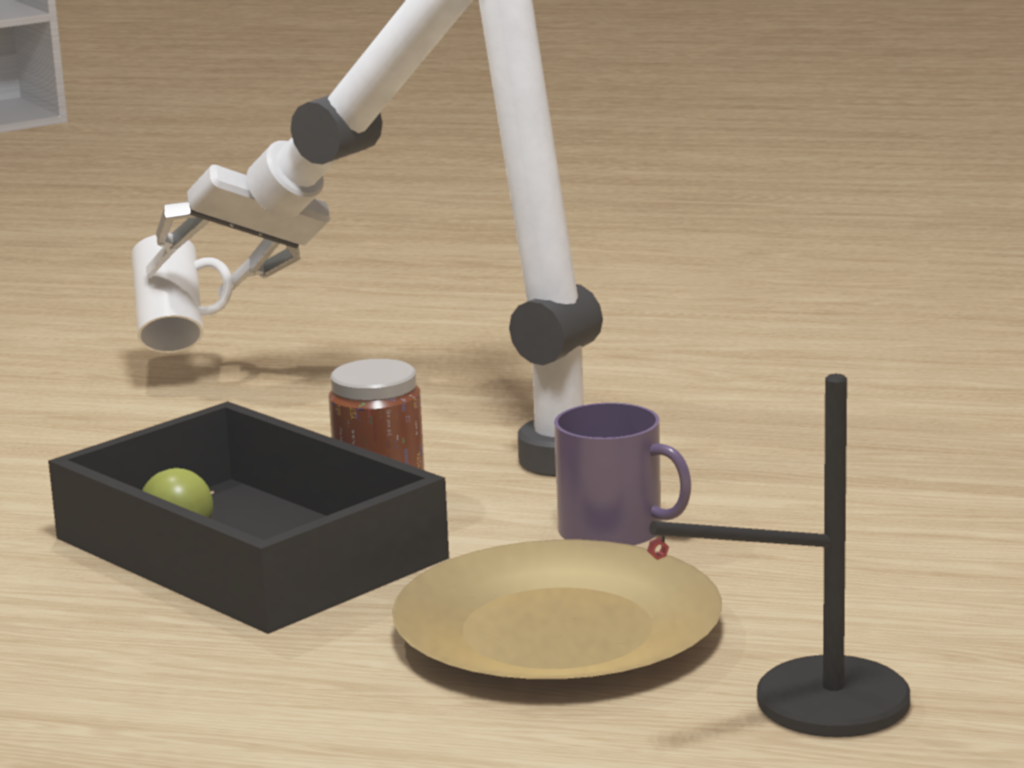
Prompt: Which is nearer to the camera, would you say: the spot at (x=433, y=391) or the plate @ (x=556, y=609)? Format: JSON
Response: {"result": "plate @ (x=556, y=609)"}

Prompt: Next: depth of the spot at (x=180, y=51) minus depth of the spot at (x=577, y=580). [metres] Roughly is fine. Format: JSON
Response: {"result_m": 2.3}

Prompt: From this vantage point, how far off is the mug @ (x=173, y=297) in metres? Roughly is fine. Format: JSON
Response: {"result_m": 2.4}

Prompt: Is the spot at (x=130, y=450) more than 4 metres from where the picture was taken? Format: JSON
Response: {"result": false}

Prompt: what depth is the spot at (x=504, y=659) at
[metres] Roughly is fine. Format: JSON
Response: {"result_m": 1.8}

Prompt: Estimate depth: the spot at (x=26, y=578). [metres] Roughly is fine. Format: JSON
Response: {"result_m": 2.0}

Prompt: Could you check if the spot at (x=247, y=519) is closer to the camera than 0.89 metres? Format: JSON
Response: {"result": false}

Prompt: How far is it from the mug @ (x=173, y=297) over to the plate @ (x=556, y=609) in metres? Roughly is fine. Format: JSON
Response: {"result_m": 0.7}

